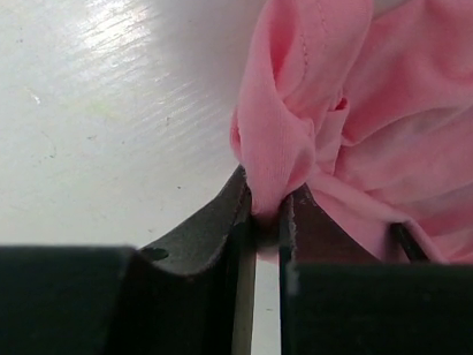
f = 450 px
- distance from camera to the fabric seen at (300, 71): 12.8 cm
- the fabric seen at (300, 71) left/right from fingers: right: 0.8 cm
